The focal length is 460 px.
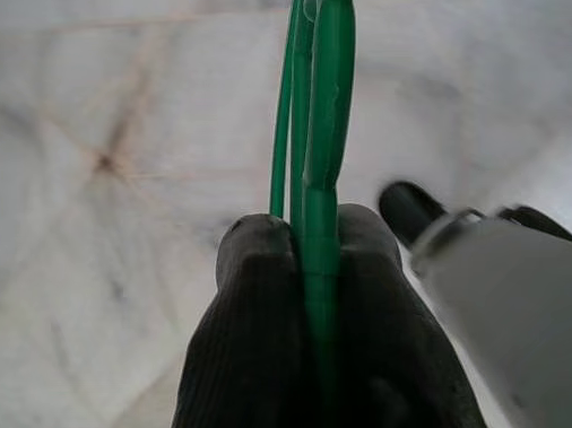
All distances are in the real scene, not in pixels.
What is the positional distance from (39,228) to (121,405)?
13.36 inches

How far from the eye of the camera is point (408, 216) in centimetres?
57.0

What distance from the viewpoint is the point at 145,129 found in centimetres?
69.1

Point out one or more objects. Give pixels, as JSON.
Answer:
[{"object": "green hanger", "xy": [318, 104]}]

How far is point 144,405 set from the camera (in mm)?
765

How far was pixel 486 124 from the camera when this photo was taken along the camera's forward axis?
1.914 ft

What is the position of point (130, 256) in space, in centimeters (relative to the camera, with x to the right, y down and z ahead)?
(-25.1, 6.9, 72.9)

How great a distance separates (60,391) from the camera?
81.5 centimetres

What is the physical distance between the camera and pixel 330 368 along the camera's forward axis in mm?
62

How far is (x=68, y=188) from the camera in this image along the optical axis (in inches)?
29.64

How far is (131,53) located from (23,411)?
2.253ft

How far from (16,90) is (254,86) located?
466 mm

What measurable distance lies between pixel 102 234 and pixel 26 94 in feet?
0.968

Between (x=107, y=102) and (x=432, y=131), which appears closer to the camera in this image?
(x=432, y=131)

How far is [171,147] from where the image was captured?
68.2 cm

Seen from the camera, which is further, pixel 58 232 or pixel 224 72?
pixel 58 232

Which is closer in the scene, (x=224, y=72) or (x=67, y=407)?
(x=224, y=72)

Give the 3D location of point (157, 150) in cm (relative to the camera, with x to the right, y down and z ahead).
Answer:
(-19.6, -9.7, 69.0)
